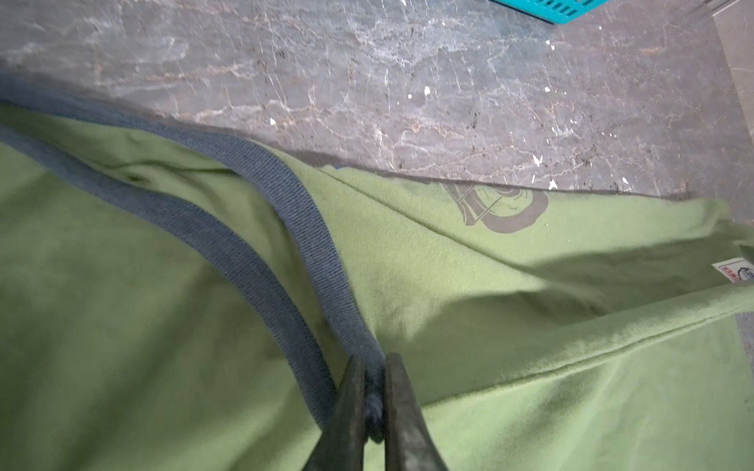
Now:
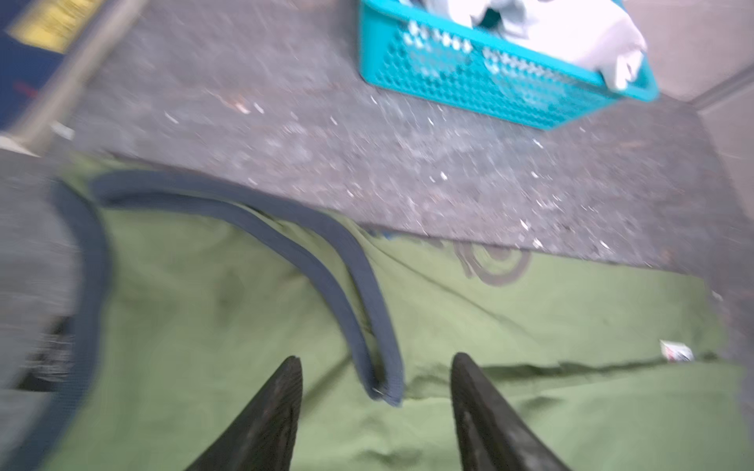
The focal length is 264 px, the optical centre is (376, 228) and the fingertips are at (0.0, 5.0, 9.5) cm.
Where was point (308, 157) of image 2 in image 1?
[180, 52]
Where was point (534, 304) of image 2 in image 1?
[556, 249]
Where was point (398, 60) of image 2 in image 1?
out of view
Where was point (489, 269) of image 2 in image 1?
[496, 210]
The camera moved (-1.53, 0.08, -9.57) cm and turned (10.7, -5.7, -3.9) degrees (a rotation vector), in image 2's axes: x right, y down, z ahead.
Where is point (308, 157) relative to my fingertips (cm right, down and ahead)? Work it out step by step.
Same point in image 1: (180, 52)
Lens distortion: small
Without the rotation = (180, 52) rotated by (-10.7, 5.7, 3.9) degrees = (243, 114)
Disparity in x = 243 - 308 = -65 px
Pixels from centre = 243 - 376 = -133 px
Depth = (focal length * move right - pixels from centre * move ahead) / disparity = (264 * (-1.53) - (-133) * (-9.57)) / (-65) = (-403.92 - 1272.81) / (-65) = -1676.73 / (-65) = 25.8 cm
Right of the camera ≈ -6.6 cm
Down from the camera ≈ -6.5 cm
From the fingertips = (right, down, depth) - fingertips = (-6.6, -6.5, 25.8) - (0.0, 5.0, 9.5) = (-6.6, -11.5, 16.3) cm
Between the fingers? no
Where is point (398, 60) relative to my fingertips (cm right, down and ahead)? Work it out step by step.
Same point in image 1: out of view, so can't triangulate
Depth ≈ 26.4 cm
Right of the camera ≈ 2.2 cm
Down from the camera ≈ -15.7 cm
From the fingertips = (right, down, depth) - fingertips = (2.2, -15.7, 26.4) - (0.0, 5.0, 9.5) = (2.2, -20.7, 16.9) cm
Between the fingers? no
